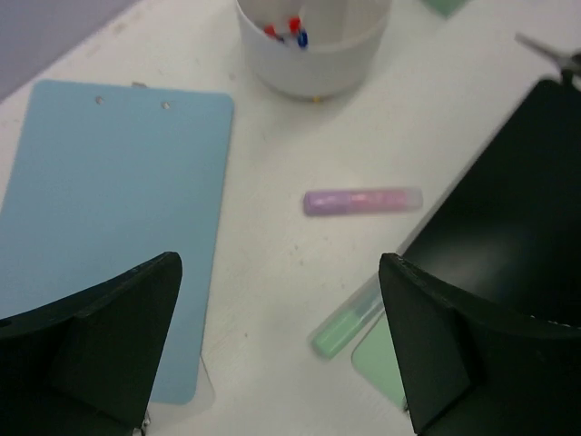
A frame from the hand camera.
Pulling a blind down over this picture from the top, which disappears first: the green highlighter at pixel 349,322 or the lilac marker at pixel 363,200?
the lilac marker

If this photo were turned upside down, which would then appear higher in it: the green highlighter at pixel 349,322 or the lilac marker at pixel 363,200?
the green highlighter

